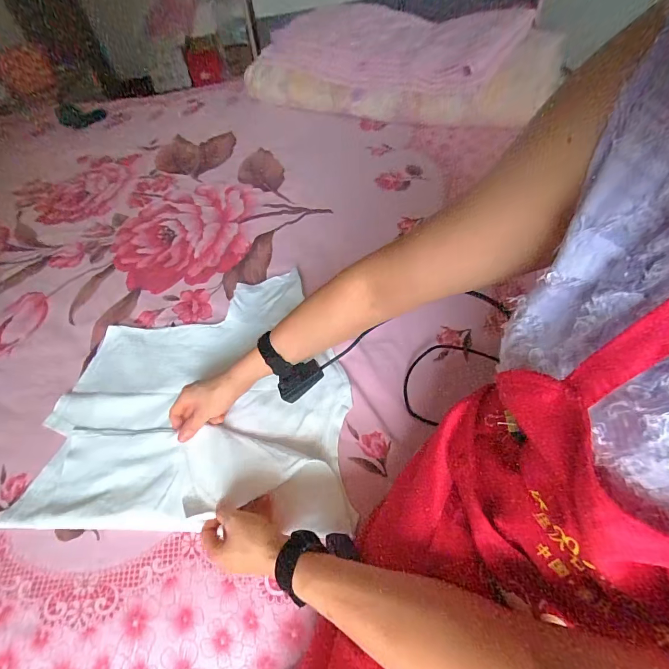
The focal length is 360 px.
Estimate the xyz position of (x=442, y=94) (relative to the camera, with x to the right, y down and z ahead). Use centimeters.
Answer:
(28.1, -63.6, 99.9)

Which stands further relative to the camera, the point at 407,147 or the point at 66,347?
the point at 407,147

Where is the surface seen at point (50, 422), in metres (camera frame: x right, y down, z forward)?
(-0.487, 0.150, 0.573)

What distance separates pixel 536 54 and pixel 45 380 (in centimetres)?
136.8

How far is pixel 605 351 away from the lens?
19.5 cm

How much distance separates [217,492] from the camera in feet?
1.534

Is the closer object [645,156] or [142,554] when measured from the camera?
[645,156]

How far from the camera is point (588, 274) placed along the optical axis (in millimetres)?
216

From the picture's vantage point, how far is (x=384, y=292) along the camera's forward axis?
0.390 metres

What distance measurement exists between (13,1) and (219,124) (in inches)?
23.58

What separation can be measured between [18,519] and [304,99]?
52.88 inches

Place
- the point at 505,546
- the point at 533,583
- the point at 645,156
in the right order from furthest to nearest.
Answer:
the point at 505,546 > the point at 533,583 > the point at 645,156

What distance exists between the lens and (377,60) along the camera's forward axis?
110.7cm

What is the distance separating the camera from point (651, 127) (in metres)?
0.174

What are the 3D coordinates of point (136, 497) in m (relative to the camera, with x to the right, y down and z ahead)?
(-0.287, 0.234, 0.487)

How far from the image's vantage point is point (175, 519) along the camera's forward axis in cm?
46.7

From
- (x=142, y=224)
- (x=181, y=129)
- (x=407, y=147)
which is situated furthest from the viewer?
(x=181, y=129)

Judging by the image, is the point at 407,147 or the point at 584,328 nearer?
the point at 584,328

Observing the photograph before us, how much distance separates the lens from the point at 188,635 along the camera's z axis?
0.405 m

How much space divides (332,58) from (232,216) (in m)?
0.615

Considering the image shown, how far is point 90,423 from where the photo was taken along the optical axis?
572mm

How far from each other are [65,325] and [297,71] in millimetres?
1056

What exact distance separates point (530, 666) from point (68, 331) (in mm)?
887
